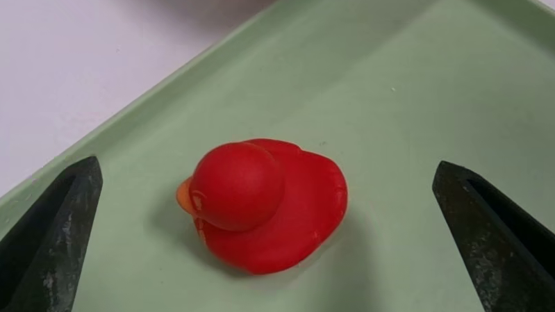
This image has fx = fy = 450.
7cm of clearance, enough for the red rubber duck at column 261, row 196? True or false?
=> true
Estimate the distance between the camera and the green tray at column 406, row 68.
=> roughly 18.6cm
